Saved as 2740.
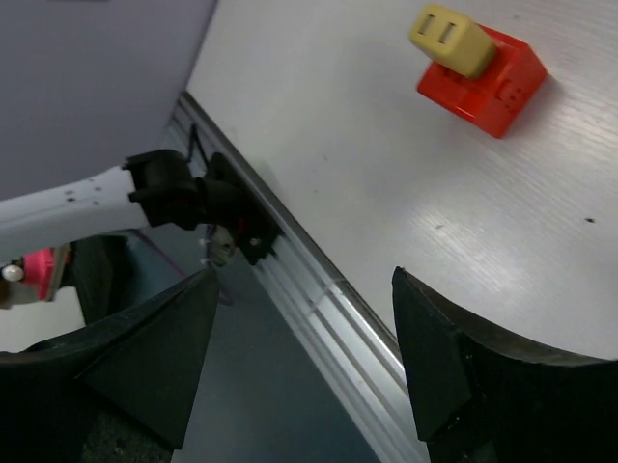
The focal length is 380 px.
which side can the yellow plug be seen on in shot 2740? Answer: Right.
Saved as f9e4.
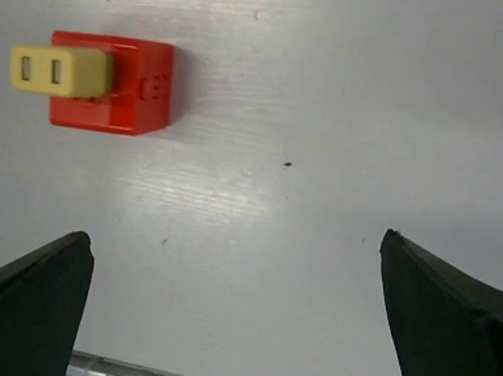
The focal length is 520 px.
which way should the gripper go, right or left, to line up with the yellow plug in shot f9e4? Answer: Left.
